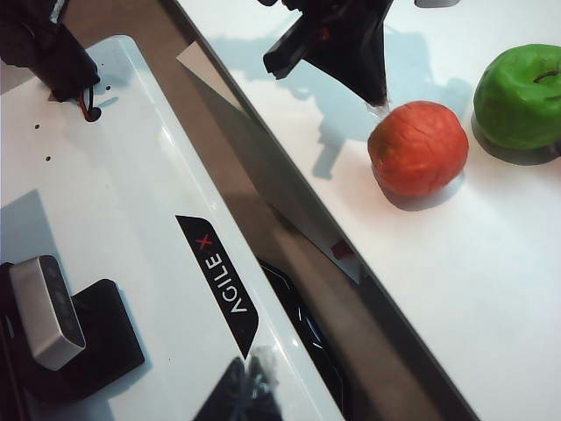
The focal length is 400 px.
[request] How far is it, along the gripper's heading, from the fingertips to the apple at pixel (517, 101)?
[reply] 23.2 cm ahead.
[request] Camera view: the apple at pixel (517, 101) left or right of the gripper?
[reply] Right for the apple at pixel (517, 101).
